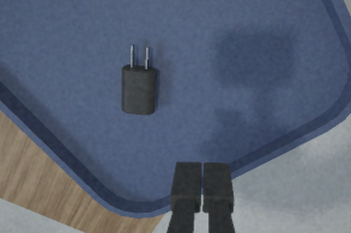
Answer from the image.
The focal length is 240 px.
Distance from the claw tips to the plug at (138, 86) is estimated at 123 mm.
